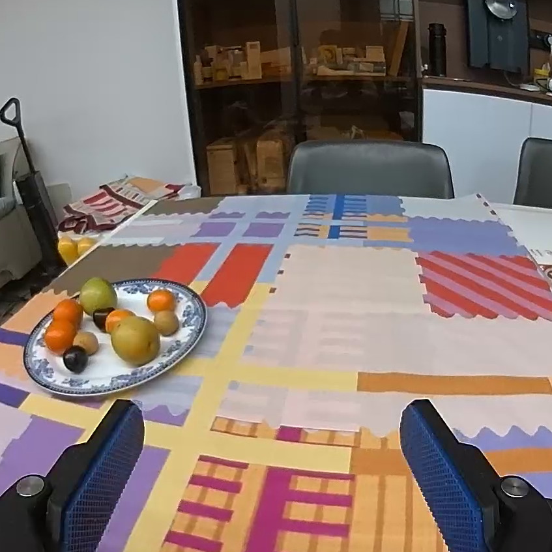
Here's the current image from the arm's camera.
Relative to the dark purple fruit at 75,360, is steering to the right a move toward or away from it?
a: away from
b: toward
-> a
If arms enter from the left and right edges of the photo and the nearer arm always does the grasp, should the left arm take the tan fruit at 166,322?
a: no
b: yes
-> b
